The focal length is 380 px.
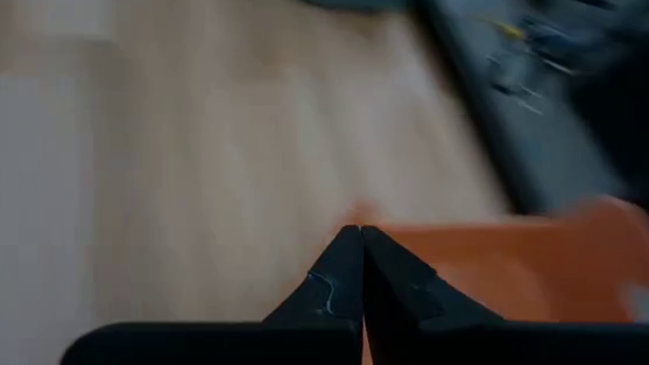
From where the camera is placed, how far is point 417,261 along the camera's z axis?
3.16 inches

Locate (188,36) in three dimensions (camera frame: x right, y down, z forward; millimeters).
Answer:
(-88, -94, 241)

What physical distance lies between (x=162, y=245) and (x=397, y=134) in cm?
17.4

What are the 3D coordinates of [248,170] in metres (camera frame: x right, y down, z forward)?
(-0.044, -0.007, 0.218)

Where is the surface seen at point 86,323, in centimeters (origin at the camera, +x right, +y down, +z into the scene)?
(-10.1, 6.0, 15.8)

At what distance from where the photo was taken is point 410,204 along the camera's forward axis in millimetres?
253

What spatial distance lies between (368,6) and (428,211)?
0.590 ft

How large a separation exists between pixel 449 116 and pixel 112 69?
241mm

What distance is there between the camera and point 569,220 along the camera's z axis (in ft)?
0.738

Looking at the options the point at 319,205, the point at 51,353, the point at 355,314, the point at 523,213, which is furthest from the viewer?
the point at 523,213

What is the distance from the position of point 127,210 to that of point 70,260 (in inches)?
1.26

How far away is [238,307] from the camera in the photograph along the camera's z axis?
0.606 ft

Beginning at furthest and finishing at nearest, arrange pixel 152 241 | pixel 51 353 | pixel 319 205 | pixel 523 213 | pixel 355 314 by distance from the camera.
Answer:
1. pixel 523 213
2. pixel 319 205
3. pixel 152 241
4. pixel 51 353
5. pixel 355 314

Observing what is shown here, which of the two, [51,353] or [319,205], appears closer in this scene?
[51,353]

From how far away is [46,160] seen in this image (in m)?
0.178

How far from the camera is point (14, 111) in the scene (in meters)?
0.182

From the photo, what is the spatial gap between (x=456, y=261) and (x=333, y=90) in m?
0.141

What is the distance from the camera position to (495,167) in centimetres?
29.4

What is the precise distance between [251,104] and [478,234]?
0.516 feet

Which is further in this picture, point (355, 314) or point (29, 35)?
point (29, 35)

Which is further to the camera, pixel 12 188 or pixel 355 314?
pixel 12 188

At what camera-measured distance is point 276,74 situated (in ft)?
0.838

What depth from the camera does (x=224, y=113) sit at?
227 millimetres
